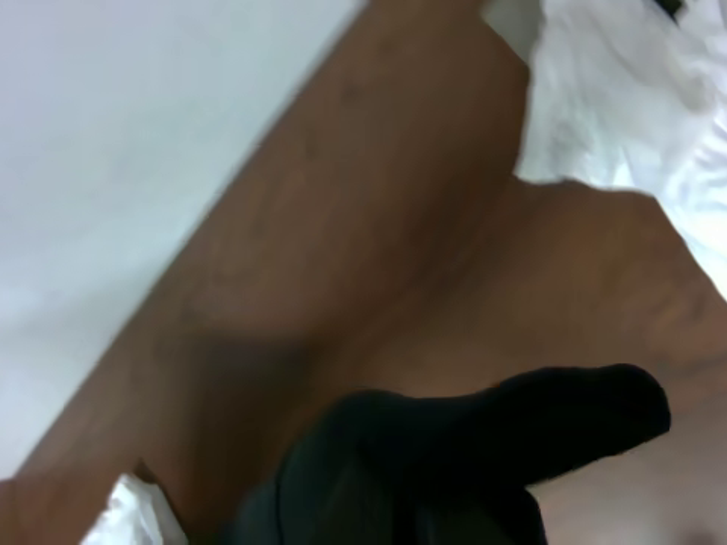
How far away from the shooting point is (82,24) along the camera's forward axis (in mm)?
497

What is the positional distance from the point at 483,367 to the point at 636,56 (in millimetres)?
312

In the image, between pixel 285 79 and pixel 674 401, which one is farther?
pixel 285 79

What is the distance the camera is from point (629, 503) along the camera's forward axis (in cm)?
40.3

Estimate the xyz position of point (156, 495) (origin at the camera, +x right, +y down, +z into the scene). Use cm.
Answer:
(-32.0, 34.7, 78.5)

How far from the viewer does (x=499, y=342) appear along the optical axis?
48.2 cm

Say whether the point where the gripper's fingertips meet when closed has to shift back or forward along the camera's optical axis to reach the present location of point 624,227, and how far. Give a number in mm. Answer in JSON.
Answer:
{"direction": "forward", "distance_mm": 324}

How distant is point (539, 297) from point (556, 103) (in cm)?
18.2

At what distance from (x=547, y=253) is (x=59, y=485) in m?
1.042

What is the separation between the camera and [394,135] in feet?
1.893

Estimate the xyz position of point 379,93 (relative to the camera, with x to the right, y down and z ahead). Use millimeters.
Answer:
(20, -218, 594)

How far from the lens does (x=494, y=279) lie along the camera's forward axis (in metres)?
0.490

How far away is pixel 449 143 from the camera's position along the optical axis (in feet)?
1.747

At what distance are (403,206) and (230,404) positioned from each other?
38.7 cm

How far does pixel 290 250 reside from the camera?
2.190 feet

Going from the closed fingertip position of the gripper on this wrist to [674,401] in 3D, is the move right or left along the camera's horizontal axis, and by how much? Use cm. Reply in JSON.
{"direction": "right", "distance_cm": 25.1}

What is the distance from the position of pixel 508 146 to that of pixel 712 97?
0.180 meters

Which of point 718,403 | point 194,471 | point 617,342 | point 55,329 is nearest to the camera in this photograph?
point 718,403

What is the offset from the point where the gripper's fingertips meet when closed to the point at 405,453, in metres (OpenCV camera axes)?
(0.000, -0.007, -0.020)

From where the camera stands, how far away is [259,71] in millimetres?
632

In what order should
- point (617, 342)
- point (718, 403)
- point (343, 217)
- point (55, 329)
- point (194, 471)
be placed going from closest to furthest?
point (718, 403), point (617, 342), point (343, 217), point (194, 471), point (55, 329)

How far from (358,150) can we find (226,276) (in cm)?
28.4

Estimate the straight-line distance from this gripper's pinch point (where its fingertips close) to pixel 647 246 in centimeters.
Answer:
39.8

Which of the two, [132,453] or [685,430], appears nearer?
[685,430]

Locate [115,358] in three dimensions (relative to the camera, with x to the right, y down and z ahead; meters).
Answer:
(-0.442, 0.154, 0.913)

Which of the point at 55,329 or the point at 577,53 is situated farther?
the point at 55,329

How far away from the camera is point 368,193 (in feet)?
1.947
